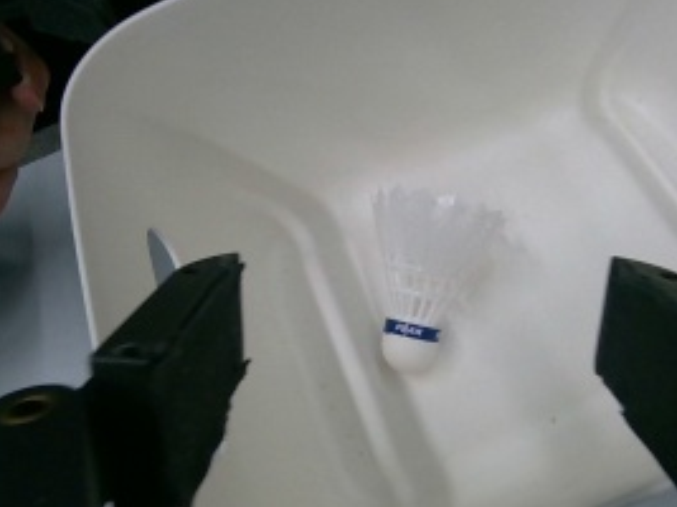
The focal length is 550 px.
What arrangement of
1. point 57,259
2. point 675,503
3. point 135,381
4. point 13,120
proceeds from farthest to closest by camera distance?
point 57,259 > point 13,120 > point 675,503 > point 135,381

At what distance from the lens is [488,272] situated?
0.893 ft

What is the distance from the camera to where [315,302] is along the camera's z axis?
0.28 m

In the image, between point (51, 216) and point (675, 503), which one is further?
point (51, 216)

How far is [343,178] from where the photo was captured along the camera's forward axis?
291 millimetres

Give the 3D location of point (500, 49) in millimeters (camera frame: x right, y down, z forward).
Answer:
(77, -96, 254)

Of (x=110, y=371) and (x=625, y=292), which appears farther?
(x=625, y=292)

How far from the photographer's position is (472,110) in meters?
0.28

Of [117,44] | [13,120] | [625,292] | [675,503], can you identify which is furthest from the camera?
[13,120]

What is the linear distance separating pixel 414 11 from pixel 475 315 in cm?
14.0

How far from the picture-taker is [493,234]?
10.94 inches

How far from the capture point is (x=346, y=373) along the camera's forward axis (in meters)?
0.27

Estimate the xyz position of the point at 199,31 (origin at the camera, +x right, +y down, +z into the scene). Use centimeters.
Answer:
(-4.8, -7.7, 19.3)

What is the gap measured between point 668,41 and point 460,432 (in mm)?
206

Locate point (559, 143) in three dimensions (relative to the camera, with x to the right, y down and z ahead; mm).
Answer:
(119, -60, 290)

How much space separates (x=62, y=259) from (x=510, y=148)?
0.26m

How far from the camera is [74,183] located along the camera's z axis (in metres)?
0.16

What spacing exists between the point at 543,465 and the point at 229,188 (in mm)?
186

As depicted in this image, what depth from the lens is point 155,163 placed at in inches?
8.21

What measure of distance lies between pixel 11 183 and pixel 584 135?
0.944ft

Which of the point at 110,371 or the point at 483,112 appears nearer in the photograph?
the point at 110,371

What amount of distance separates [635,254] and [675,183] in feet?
0.14

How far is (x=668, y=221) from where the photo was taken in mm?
261
